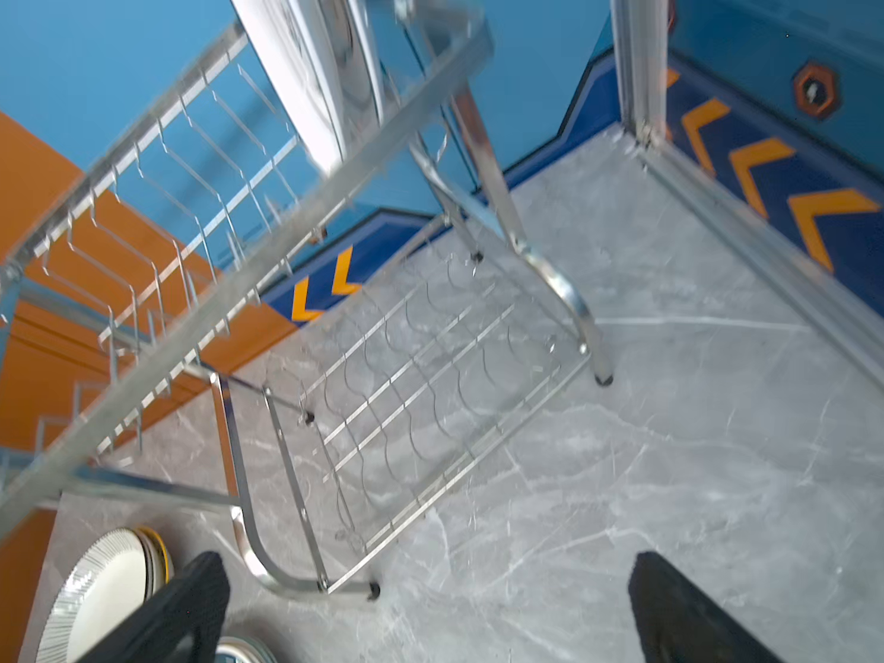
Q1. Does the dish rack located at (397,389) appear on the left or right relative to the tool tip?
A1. left

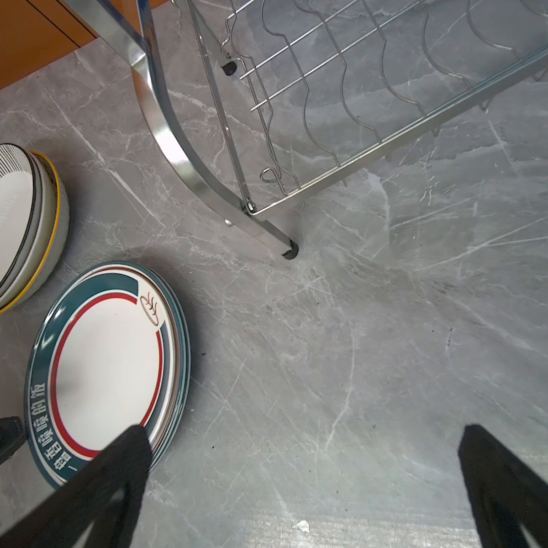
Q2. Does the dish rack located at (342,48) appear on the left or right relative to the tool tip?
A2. right

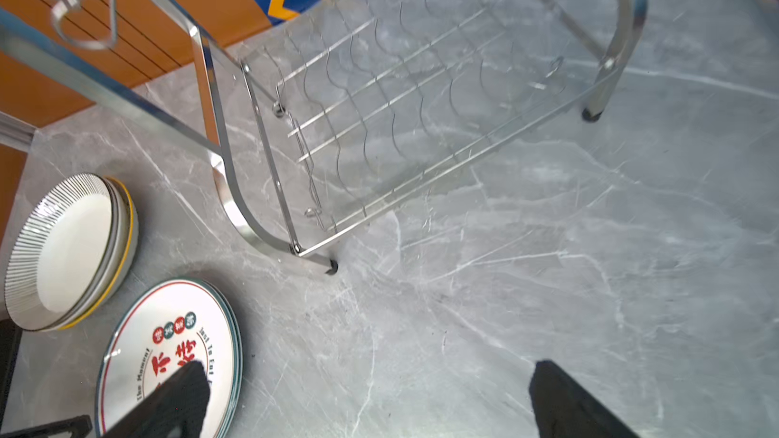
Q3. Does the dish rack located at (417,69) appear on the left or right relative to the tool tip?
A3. right

